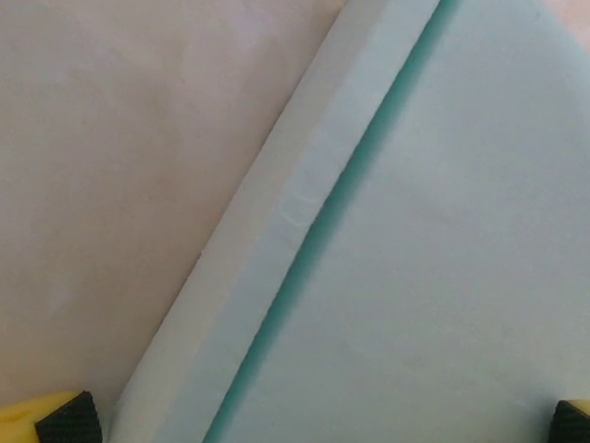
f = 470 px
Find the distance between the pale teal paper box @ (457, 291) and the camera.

Estimated at 77 millimetres.

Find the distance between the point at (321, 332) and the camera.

Estimated at 69 millimetres.

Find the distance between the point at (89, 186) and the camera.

Estimated at 92 millimetres.

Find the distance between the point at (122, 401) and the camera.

Estimated at 92 millimetres.

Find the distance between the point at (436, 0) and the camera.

Estimated at 69 millimetres.

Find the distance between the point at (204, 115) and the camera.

Estimated at 98 millimetres.

